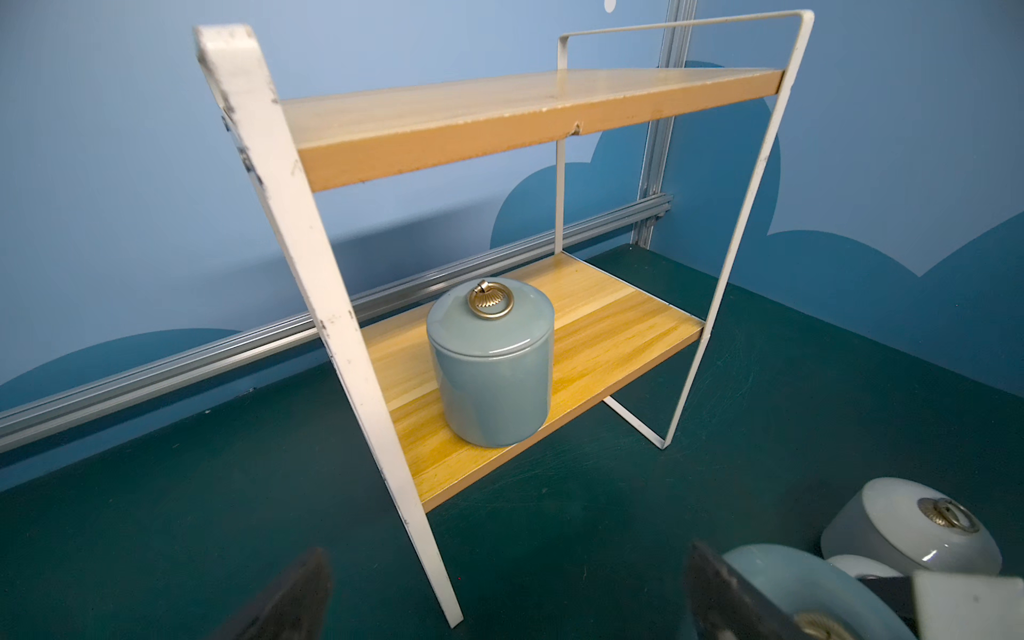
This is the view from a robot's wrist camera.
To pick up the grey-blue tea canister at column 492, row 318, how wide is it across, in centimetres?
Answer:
Side to side, the width of the grey-blue tea canister at column 492, row 318 is about 6.6 cm.
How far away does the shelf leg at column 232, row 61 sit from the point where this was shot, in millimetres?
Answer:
Relative to the camera, the shelf leg at column 232, row 61 sits at a depth of 81 mm.
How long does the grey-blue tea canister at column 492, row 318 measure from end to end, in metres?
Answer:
A ruler laid along the grey-blue tea canister at column 492, row 318 would read about 0.094 m.
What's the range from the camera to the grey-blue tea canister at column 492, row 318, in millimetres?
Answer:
The grey-blue tea canister at column 492, row 318 lies at roughly 186 mm from the camera.
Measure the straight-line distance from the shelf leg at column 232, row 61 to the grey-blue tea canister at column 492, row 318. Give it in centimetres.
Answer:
The vector from the shelf leg at column 232, row 61 to the grey-blue tea canister at column 492, row 318 has a length of 12.8 cm.
